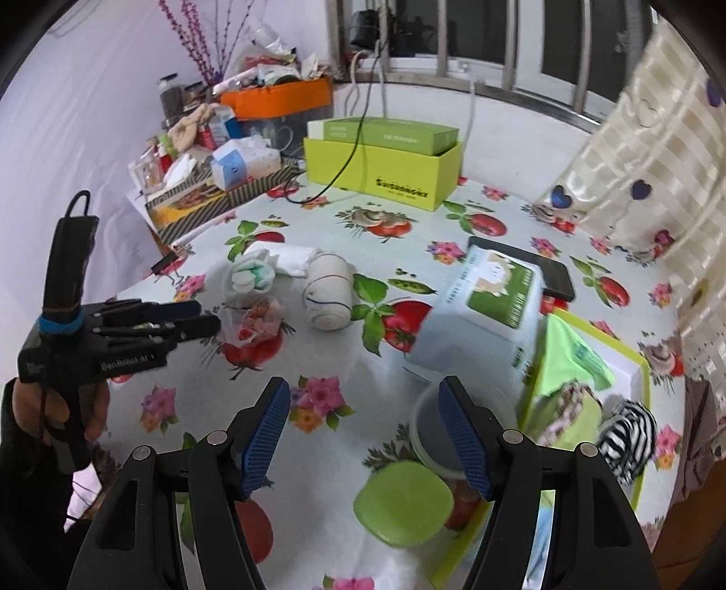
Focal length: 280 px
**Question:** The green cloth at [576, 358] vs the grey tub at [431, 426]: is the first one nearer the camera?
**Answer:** no

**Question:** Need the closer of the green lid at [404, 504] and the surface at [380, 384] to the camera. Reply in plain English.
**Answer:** Of the green lid at [404, 504] and the surface at [380, 384], the camera is closer to the green lid at [404, 504].

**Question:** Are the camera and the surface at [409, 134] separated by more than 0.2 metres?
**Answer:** yes

